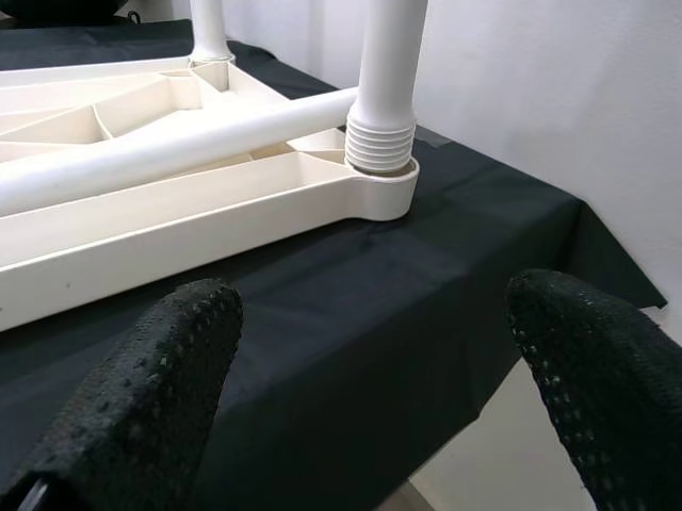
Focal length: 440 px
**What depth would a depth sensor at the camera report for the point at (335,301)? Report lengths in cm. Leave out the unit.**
24.0

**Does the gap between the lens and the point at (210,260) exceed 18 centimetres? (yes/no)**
yes

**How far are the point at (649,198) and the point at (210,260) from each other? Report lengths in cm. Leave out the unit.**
32.2

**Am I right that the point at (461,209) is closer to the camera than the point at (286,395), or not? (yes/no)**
no

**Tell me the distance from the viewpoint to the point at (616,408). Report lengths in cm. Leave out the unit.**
6.6

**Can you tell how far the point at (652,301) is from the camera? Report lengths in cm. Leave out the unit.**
34.7

